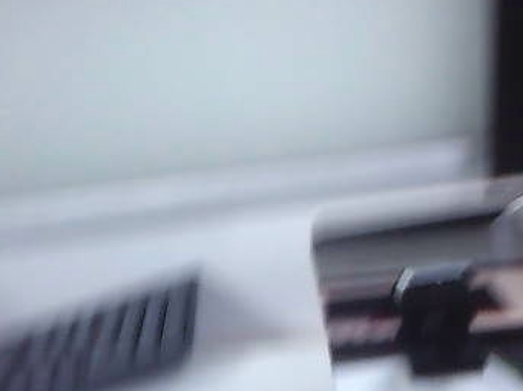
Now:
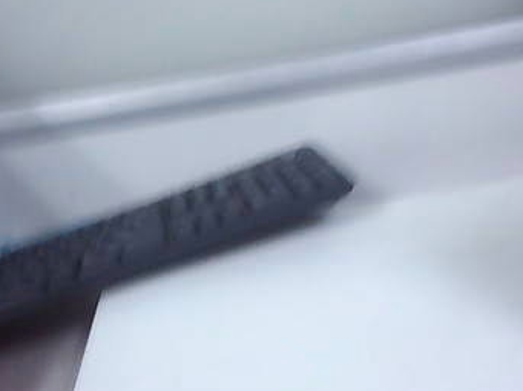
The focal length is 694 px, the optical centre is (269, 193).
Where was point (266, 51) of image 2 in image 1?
[156, 170]
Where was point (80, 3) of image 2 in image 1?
out of view
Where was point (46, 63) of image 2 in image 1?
out of view
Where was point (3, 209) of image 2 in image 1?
out of view
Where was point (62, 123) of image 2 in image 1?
out of view
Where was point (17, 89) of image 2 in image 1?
out of view
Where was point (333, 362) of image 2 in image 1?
out of view
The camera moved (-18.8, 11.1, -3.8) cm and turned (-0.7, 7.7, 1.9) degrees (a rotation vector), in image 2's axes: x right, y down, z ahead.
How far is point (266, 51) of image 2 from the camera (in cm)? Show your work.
Match in image 1: (156, 170)
Lens distortion: small
Without the rotation = (156, 170) rotated by (0.7, -7.7, -1.9) degrees = (57, 166)
Disparity in x = 57 - 266 = -209 px
Pixels from centre = 57 - 269 = -212 px
Depth = (focal length * move right - pixels from centre * move ahead) / disparity = (694 * (-18.8) - (-212) * (-3.8)) / (-209) = (-13047.2 - 805.6) / (-209) = -13852.8 / (-209) = 66.3 cm
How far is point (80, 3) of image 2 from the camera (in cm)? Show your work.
Match in image 1: out of view, so can't triangulate
Depth ≈ 63.9 cm
